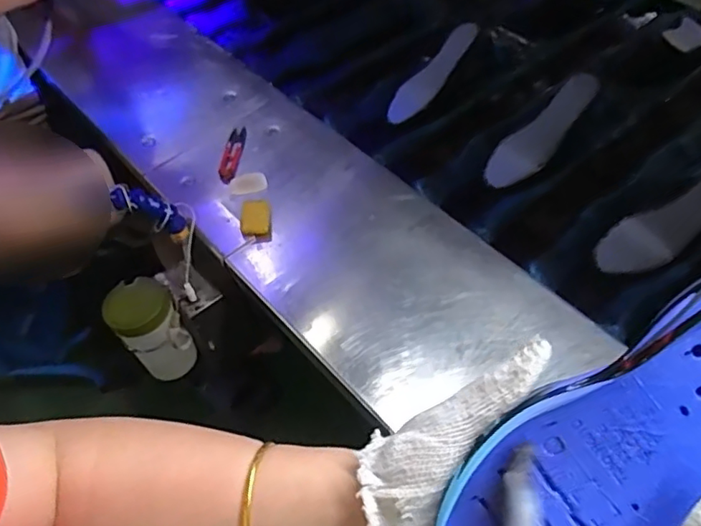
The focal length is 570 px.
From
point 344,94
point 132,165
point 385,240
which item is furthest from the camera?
point 344,94

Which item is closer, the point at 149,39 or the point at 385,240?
the point at 385,240

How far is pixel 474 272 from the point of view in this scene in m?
0.644

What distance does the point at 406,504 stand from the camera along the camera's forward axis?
0.288 m

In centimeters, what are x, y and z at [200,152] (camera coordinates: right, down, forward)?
(-20.7, -15.3, 79.1)

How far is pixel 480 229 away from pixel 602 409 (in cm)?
46.2

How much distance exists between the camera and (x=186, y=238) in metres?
0.706

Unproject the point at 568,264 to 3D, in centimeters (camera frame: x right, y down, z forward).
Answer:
(27.3, 0.1, 71.2)

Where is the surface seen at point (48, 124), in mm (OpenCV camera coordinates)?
(-543, -250, 1035)

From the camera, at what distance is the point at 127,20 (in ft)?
3.215

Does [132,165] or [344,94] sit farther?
[344,94]

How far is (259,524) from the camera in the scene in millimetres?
318

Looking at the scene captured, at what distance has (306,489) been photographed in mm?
312

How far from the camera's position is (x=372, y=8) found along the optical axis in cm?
107.3

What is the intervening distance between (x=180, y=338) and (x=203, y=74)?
1.429 feet

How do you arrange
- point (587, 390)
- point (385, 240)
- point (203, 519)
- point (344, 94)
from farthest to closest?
point (344, 94) > point (385, 240) > point (203, 519) > point (587, 390)

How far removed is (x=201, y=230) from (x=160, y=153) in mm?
195

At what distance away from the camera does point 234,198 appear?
0.731 metres

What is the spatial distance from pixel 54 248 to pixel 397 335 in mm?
904

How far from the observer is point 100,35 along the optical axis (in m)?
0.992

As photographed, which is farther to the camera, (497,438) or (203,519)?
(203,519)

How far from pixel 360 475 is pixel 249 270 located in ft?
1.353
